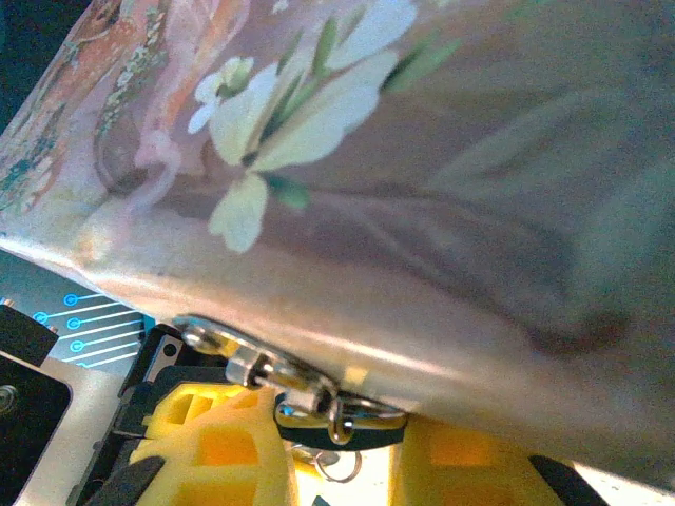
How far do you reckon the point at <130, 487> is from the point at <198, 381>, in cm? Answer in a sentence.
Answer: distance from the point at <130, 487> to the point at <198, 381> is roughly 9.4 centimeters
Guess how far the point at <296, 391> is from the lens. I need it in cm. Answer in a sentence.
Answer: Along the camera's viewing axis, the point at <296, 391> is 6.6 centimeters out.
Between the point at <319, 445> and the point at <565, 367>, what's closest to the camera? Answer in a sentence.
Answer: Between the point at <319, 445> and the point at <565, 367>, the lens is nearest to the point at <565, 367>.
What depth would a depth sensor at the camera report for the point at <198, 381>, in cm? Answer in a sentence.
Answer: The picture puts the point at <198, 381> at a depth of 14.8 centimeters.
What is the distance between the point at <319, 445> and the point at <565, 367>, measured point to point, in cm? Answer in a sentence.
Answer: The point at <319, 445> and the point at <565, 367> sit about 4.1 centimeters from each other.
What distance separates the point at <204, 326> from the camera, in cm? Answer in a sentence.
Answer: The point at <204, 326> has a depth from the camera of 7.0 centimeters.
